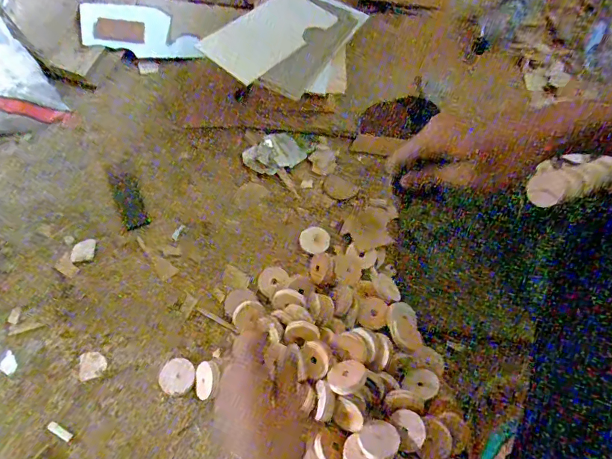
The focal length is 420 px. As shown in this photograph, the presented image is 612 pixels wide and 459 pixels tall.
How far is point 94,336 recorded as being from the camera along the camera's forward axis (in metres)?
0.646

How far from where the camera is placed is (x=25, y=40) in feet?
2.519

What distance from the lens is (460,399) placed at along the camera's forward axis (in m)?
0.536

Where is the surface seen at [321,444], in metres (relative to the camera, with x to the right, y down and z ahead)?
(0.020, 0.275, 0.535)

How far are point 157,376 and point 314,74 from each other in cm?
57.0

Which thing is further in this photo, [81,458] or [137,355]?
[137,355]

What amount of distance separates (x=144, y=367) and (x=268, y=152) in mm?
424

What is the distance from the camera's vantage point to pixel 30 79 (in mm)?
770

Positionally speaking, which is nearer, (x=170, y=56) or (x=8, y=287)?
(x=8, y=287)

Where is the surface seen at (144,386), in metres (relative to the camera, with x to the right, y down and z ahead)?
(-0.234, 0.228, 0.607)

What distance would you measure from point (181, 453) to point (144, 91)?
694mm

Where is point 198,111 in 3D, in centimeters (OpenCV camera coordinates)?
(-21.9, -24.0, 85.2)

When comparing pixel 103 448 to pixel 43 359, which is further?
pixel 43 359

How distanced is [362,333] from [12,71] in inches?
29.77

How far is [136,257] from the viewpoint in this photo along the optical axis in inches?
27.45

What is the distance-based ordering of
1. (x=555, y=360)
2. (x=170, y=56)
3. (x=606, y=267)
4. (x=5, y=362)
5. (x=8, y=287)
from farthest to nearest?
(x=170, y=56), (x=8, y=287), (x=5, y=362), (x=555, y=360), (x=606, y=267)

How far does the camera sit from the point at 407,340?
59.1 cm

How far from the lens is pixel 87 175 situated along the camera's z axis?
2.625ft

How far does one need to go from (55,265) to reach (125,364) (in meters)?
0.218

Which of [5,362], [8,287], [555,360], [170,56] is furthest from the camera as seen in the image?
[170,56]

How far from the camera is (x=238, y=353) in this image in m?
0.618

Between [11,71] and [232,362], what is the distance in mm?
645

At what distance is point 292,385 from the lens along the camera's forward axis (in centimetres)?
57.7
